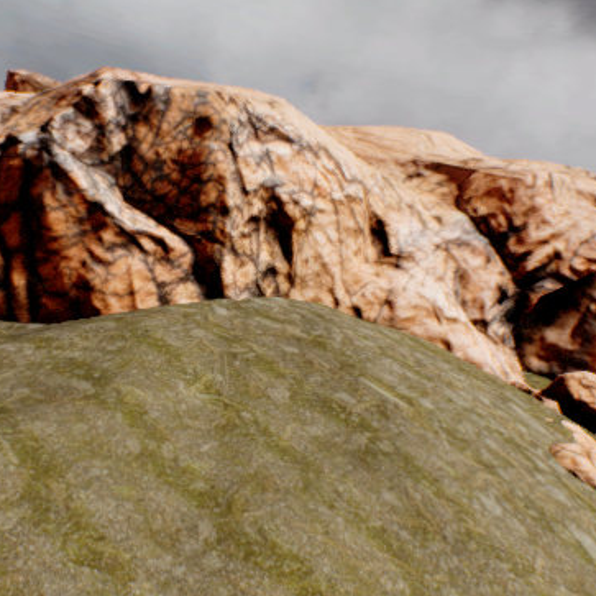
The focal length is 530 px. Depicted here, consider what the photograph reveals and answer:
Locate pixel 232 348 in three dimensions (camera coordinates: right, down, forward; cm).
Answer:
(-261, 193, 2012)

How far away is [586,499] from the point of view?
19017mm

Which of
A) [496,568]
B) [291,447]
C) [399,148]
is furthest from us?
[399,148]

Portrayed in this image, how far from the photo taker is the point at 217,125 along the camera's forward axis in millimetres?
26438

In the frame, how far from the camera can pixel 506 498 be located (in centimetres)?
1654

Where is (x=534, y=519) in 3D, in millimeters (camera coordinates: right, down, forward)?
(6566, 6264, 16225)

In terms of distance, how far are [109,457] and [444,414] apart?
12.0 meters

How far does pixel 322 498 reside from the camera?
13.5 m

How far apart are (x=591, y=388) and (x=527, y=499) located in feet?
49.8

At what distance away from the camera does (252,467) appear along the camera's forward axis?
1369 centimetres

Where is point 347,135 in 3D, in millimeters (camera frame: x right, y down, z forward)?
(4339, -15306, 49867)

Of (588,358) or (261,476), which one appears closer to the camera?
(261,476)

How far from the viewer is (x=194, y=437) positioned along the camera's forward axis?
14529mm

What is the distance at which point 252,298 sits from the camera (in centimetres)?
2604

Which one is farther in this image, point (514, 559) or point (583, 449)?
point (583, 449)

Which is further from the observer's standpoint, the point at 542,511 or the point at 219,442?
the point at 542,511

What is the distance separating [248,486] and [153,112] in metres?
20.9

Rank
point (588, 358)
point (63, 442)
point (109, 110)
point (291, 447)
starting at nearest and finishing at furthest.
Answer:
1. point (63, 442)
2. point (291, 447)
3. point (109, 110)
4. point (588, 358)

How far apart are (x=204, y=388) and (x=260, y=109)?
17420 mm

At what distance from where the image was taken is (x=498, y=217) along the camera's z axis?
3922 cm

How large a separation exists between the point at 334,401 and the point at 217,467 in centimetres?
576

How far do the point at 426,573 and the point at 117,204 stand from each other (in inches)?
795

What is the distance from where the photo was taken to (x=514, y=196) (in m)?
39.0
